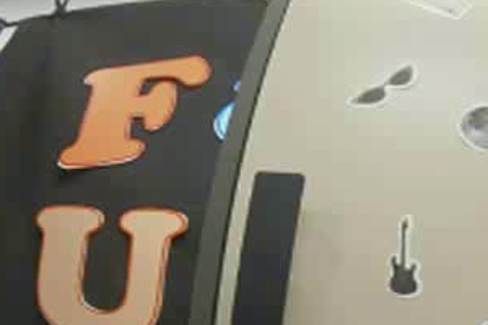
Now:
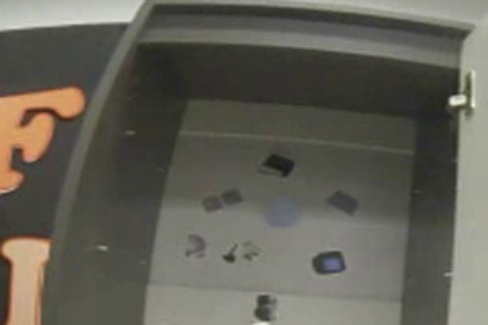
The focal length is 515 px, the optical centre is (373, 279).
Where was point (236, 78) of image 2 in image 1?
hidden
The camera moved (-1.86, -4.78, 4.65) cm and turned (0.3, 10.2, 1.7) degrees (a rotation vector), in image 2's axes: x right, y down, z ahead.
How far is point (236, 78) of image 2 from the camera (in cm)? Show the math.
In image 1: hidden, so can't triangulate
Estimated depth ≈ 66.2 cm
